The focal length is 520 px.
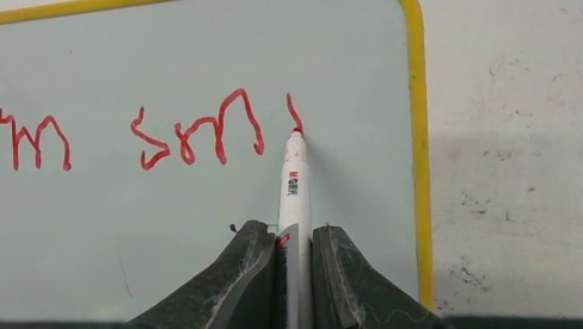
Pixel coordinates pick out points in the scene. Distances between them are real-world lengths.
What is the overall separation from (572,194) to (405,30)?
246 mm

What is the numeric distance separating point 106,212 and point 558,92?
35.5 cm

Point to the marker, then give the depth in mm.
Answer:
(292, 190), 158 mm

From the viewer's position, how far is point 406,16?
0.189 meters

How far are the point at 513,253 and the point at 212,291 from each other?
31.4cm

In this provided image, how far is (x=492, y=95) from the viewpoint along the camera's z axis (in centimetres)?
43.0

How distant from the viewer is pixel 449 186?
0.393m

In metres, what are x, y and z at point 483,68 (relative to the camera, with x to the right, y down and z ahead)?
(0.168, -0.084, 0.449)

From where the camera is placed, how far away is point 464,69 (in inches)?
17.83

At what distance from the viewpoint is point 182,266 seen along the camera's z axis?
25.6cm

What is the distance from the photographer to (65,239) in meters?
0.278

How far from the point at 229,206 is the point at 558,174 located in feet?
0.865

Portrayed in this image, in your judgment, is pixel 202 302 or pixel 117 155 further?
pixel 117 155

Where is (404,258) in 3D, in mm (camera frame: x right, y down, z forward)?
(47, 39, 213)

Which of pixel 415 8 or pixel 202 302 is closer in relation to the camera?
pixel 202 302

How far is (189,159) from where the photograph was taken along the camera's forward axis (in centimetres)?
23.9

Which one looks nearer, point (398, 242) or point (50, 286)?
point (398, 242)

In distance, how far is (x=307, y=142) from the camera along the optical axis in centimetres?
21.6
